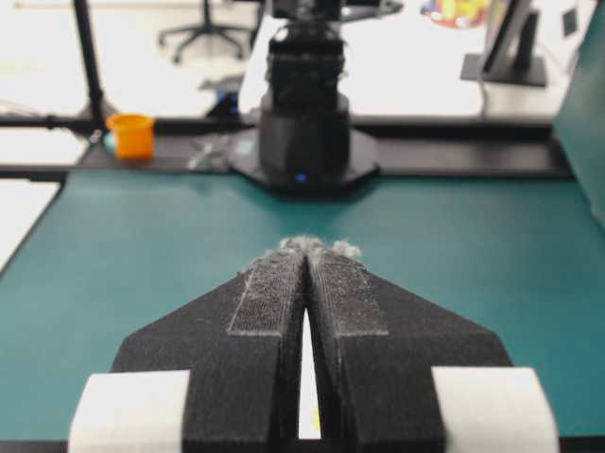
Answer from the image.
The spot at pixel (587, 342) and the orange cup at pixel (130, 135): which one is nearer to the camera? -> spot at pixel (587, 342)
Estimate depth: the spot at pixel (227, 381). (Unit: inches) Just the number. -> 3.5
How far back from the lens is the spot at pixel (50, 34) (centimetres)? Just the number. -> 318.7
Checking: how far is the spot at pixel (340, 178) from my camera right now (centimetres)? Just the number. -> 78.1
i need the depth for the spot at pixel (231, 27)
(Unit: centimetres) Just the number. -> 367.6
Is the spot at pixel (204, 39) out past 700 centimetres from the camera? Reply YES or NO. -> NO
